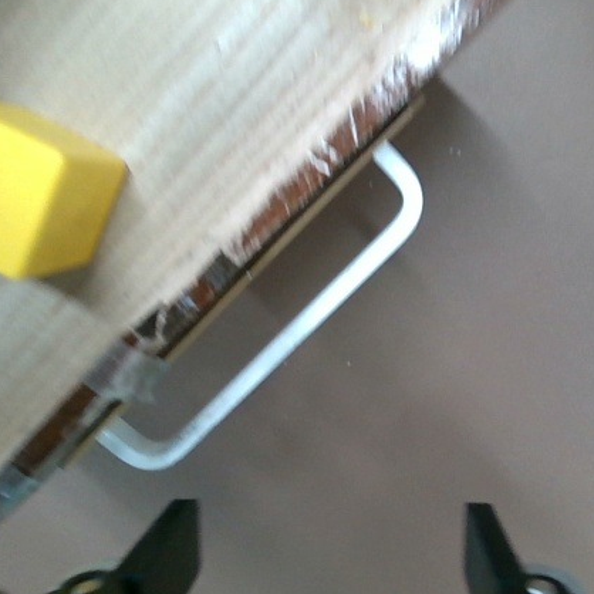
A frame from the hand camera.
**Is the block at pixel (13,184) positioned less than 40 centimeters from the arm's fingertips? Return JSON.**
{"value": true}

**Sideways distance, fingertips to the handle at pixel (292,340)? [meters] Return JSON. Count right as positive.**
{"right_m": -0.019}

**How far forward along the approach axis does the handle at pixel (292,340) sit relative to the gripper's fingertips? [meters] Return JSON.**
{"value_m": 0.059}

